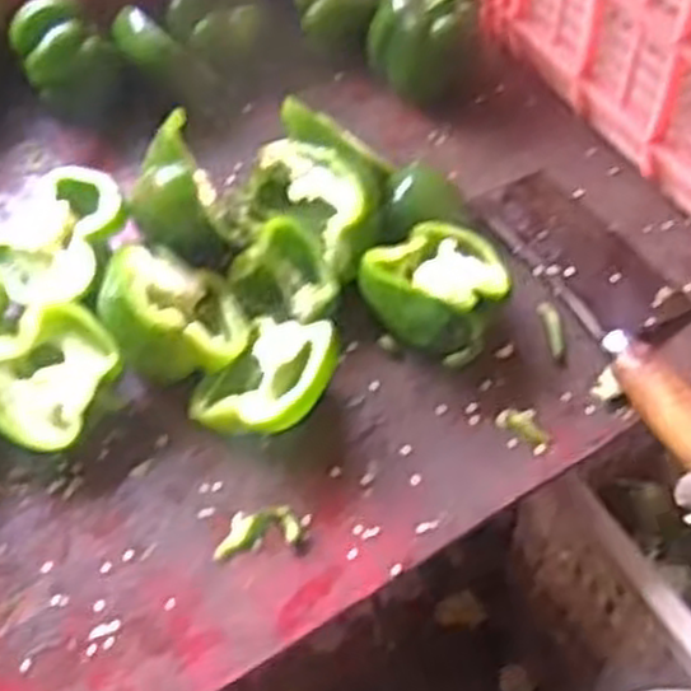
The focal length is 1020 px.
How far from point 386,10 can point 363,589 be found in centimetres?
42.8

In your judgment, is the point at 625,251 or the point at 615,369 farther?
the point at 625,251

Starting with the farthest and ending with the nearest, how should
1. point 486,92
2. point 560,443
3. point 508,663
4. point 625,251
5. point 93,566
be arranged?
1. point 508,663
2. point 486,92
3. point 625,251
4. point 560,443
5. point 93,566

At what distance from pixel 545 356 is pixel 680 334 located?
0.091m

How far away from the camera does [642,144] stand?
70.0cm

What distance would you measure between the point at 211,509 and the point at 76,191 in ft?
0.760

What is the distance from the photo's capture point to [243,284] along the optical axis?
64.5 centimetres

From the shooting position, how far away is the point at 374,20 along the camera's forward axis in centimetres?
76.0

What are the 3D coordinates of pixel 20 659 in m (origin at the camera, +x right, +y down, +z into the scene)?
(-0.165, 0.159, 0.519)

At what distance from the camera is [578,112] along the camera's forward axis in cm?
75.1

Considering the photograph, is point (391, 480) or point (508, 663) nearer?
point (391, 480)

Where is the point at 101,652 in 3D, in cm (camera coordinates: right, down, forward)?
(-12.4, 15.6, 52.2)

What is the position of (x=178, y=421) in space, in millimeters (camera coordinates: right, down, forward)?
(-99, 45, 604)

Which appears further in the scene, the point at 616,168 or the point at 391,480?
the point at 616,168

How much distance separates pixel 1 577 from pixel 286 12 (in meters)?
0.473

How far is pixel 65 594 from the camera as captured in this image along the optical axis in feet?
1.773

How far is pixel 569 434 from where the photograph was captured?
609 millimetres

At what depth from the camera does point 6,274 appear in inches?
25.04

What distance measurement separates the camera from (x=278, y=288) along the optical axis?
634mm

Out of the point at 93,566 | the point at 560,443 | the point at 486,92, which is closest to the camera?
the point at 93,566

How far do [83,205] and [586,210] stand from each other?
0.343 metres

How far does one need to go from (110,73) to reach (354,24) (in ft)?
0.624

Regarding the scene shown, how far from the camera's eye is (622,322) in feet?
2.144
